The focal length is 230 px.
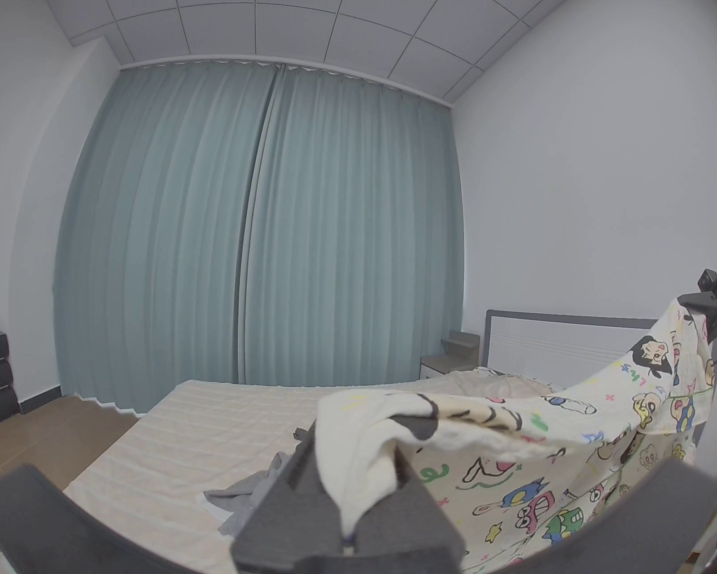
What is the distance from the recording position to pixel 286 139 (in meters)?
1.47

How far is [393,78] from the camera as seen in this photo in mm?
1692

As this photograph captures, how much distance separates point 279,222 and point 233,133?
793mm

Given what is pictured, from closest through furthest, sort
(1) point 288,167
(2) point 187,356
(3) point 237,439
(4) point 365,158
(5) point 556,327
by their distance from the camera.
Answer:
1. (3) point 237,439
2. (5) point 556,327
3. (2) point 187,356
4. (1) point 288,167
5. (4) point 365,158

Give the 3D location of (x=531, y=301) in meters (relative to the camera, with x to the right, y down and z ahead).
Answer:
(1.097, 0.099, 1.276)

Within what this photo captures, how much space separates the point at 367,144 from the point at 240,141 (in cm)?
97.1

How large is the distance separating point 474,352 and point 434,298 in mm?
535

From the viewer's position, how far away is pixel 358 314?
1.60m

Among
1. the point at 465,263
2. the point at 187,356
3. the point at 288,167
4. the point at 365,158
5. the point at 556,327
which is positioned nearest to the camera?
the point at 556,327

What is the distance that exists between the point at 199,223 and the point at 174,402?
1073 mm

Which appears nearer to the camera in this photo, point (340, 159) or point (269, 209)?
point (269, 209)

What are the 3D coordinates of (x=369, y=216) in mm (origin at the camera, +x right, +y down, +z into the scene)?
(86, -513, 1651)

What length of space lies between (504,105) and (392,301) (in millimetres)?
1798

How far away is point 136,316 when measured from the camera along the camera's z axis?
44.73 inches

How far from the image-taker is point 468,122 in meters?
1.76

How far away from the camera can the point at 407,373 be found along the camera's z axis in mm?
1722

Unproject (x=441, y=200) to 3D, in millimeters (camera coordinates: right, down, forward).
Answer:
(716, -737, 1865)

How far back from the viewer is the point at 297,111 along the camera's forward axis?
149.8cm

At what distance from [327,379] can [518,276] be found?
1.47 meters

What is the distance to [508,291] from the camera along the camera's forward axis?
4.809 feet

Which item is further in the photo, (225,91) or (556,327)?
(225,91)

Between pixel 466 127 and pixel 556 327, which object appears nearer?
pixel 556 327

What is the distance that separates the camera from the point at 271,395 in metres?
1.08
